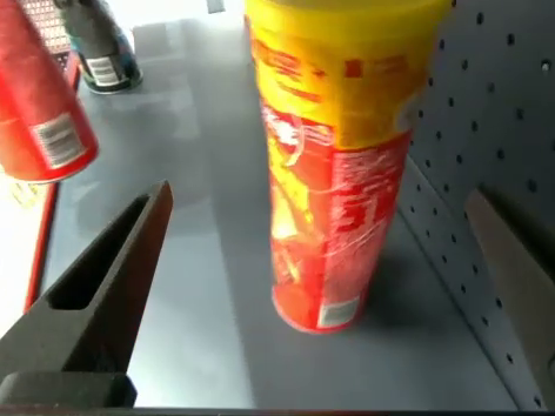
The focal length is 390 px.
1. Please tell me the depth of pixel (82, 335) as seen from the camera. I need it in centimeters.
7.2 cm
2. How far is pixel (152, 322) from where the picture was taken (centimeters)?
28.8 cm
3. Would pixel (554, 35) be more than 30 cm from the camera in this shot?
no
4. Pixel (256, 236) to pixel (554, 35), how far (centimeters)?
24.4 cm
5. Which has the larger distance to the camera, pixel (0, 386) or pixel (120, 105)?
pixel (120, 105)
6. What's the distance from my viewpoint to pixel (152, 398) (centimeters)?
25.4 cm
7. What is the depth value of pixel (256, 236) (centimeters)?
33.6 cm
